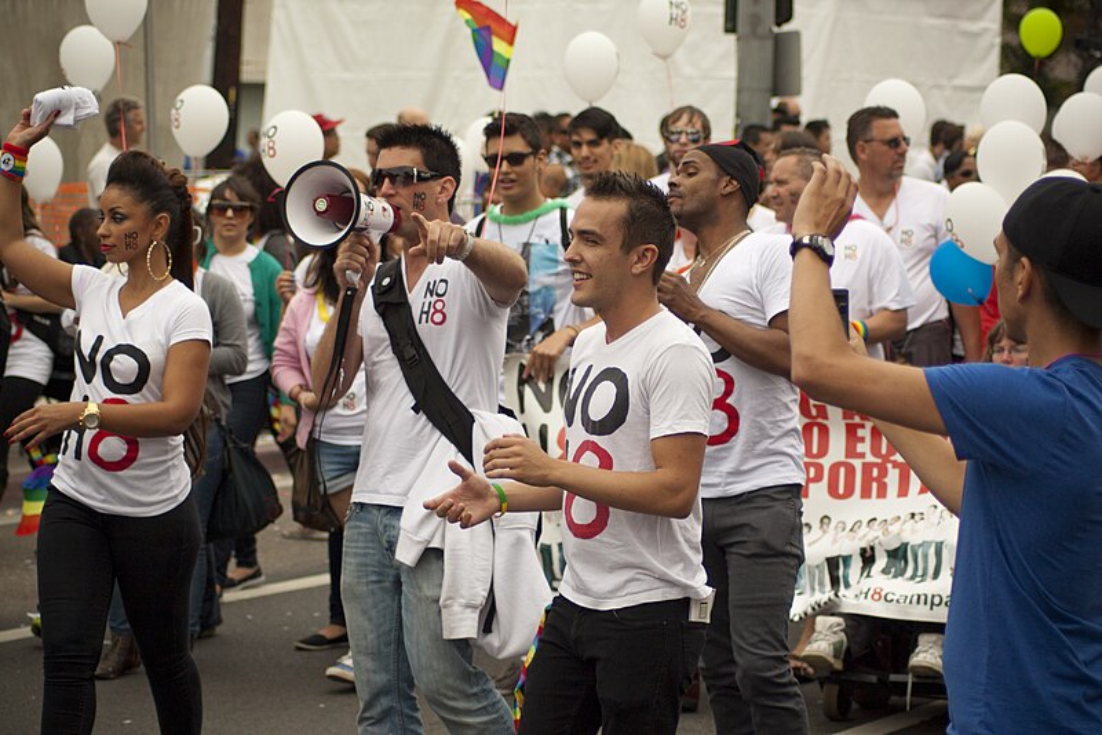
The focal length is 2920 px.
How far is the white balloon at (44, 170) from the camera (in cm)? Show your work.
Edges: (49, 136), (36, 204)
Real span ≈ 40.0 cm
Span in the image = √((49 − 36)² + (204 − 136)²) = 69 px
Depth = focal length × real span / span in the image = 2920 × 40.0 / 69 = 1692.8 cm
